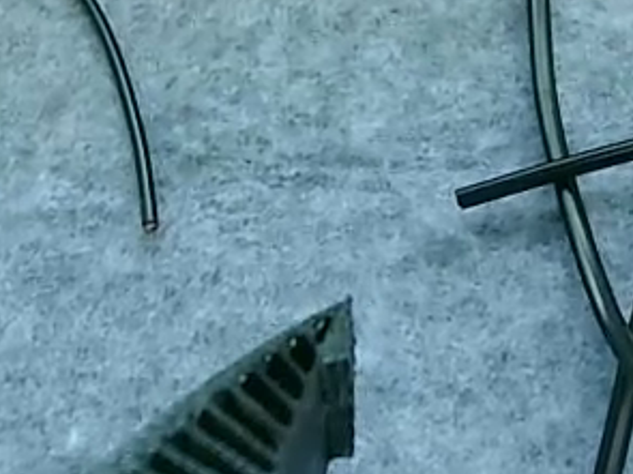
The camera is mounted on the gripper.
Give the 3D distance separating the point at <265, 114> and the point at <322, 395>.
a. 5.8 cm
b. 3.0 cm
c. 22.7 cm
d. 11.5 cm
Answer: d. 11.5 cm
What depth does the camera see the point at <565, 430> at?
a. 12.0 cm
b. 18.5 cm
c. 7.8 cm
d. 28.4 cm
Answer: b. 18.5 cm
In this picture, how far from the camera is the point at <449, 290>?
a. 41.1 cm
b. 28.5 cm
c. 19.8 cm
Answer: c. 19.8 cm
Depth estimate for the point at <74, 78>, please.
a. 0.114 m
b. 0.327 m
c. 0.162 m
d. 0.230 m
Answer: d. 0.230 m
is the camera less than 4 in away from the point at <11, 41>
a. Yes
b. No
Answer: b. No
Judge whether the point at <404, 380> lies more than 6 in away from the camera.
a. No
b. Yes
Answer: b. Yes
